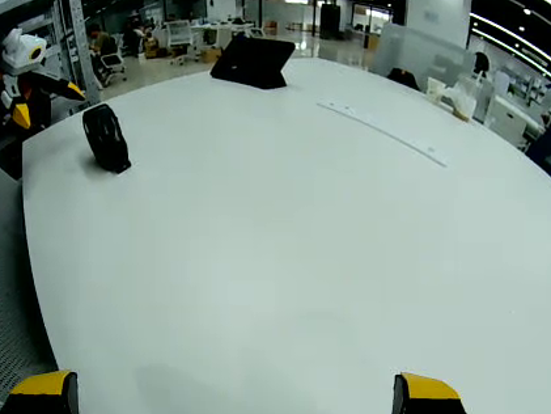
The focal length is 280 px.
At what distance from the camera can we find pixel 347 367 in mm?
176

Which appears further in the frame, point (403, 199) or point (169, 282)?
point (403, 199)

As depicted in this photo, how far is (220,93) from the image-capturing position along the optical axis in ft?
1.936

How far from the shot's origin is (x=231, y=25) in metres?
3.998

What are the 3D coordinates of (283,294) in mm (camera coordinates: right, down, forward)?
(7, 72, 221)

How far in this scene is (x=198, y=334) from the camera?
187 mm

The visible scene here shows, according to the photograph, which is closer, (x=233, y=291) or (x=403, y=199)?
(x=233, y=291)

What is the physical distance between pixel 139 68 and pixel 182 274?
4.711 metres

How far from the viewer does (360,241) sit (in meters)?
0.274

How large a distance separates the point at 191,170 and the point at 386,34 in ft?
3.972

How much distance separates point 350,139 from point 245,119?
184mm

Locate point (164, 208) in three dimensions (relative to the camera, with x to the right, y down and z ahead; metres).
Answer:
(-0.122, 0.001, 0.289)

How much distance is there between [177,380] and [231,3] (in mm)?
6289

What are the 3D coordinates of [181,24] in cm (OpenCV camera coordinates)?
(-135.0, -298.0, 355.3)

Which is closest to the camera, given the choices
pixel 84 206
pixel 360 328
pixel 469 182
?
pixel 360 328

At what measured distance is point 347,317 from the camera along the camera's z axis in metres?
0.209

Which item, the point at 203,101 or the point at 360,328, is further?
the point at 203,101

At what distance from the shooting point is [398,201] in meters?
0.333

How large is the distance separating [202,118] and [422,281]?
43.2cm

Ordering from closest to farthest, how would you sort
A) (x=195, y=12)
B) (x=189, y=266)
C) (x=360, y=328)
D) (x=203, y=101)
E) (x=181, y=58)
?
1. (x=360, y=328)
2. (x=189, y=266)
3. (x=203, y=101)
4. (x=181, y=58)
5. (x=195, y=12)

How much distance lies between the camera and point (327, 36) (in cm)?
524.6

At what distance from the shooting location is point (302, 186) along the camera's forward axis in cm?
33.5

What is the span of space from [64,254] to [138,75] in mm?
4175
